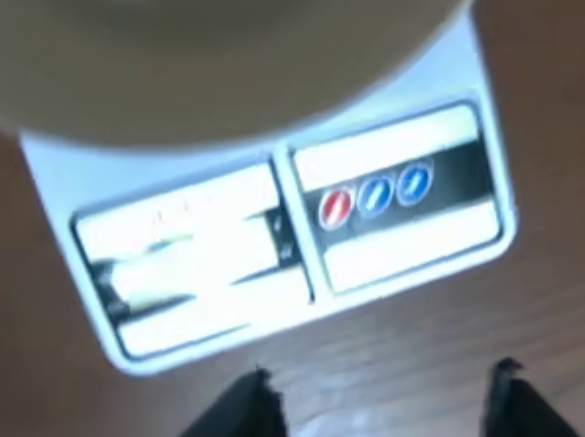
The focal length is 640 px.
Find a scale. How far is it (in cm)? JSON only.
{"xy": [235, 239], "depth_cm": 21.7}
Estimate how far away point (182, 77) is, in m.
0.169
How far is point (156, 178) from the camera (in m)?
0.207
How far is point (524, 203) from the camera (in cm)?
25.4
